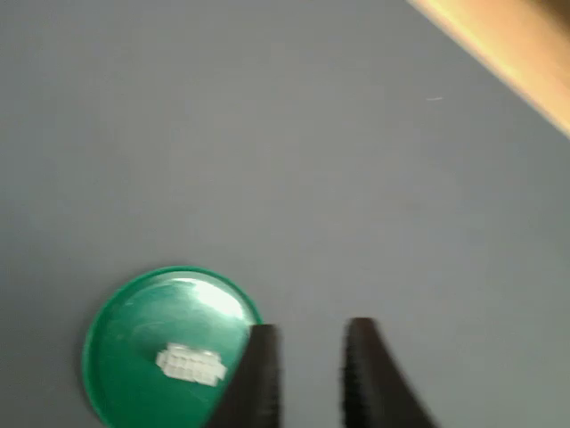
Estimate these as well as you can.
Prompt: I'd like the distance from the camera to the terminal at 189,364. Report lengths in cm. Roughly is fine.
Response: 24 cm

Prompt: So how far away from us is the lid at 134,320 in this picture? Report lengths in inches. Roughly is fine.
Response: 10 in

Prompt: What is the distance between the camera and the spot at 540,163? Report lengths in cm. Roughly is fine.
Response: 30 cm

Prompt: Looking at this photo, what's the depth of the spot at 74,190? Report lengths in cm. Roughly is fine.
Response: 26 cm

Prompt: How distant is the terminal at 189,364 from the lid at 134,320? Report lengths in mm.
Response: 35 mm

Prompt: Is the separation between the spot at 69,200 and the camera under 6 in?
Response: No

